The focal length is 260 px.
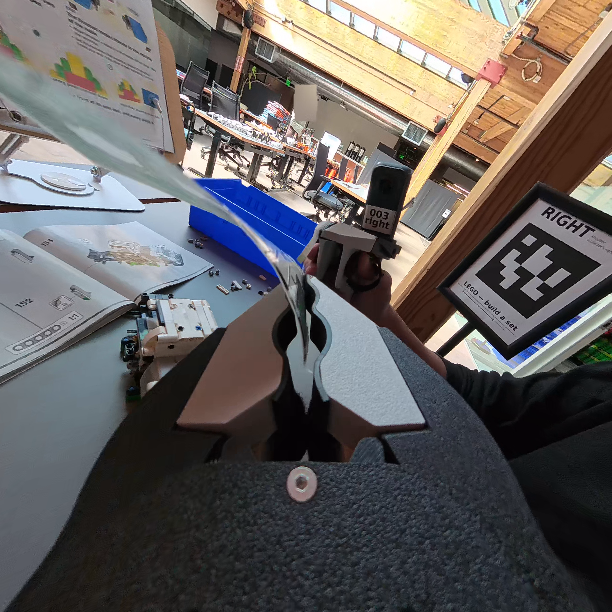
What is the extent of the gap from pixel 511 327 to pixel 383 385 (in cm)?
67.6

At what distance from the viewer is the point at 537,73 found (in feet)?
12.51

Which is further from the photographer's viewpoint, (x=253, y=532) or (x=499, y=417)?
(x=499, y=417)

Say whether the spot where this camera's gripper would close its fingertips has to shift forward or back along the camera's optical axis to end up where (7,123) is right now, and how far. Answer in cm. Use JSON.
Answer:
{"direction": "forward", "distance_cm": 16.7}

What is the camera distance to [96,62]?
0.39 m

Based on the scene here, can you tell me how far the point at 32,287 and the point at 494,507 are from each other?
41.6 centimetres

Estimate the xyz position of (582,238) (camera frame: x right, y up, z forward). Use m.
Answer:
(0.534, 0.130, 0.496)

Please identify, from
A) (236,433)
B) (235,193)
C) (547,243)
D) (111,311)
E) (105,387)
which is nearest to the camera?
(236,433)

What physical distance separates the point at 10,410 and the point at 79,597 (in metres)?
0.27

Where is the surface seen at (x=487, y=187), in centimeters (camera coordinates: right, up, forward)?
(50.2, 32.8, 71.0)

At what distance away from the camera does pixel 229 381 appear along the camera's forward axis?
75 millimetres

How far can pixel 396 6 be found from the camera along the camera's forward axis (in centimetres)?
399.9

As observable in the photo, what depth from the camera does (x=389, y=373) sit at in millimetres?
78

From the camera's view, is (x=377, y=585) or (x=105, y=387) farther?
(x=105, y=387)

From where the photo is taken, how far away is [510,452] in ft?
1.09

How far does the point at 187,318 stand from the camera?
0.25 metres

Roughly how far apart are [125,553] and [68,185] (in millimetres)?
651

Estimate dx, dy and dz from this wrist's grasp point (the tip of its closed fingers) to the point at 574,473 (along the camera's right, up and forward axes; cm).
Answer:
(26.1, -17.7, 9.7)

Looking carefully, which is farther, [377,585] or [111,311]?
[111,311]

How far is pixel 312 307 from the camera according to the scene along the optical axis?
0.357 ft

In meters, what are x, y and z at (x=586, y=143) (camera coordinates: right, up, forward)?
(0.668, 0.386, 0.611)

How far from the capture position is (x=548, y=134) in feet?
2.05

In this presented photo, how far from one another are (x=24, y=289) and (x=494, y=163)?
3.587 ft

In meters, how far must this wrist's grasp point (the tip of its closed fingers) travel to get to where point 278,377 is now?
0.08

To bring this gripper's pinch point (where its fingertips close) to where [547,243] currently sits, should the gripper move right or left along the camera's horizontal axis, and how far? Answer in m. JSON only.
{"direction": "right", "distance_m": 0.507}

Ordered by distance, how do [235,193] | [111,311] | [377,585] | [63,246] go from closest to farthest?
[377,585] < [111,311] < [63,246] < [235,193]

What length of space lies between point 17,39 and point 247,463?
57.4 centimetres
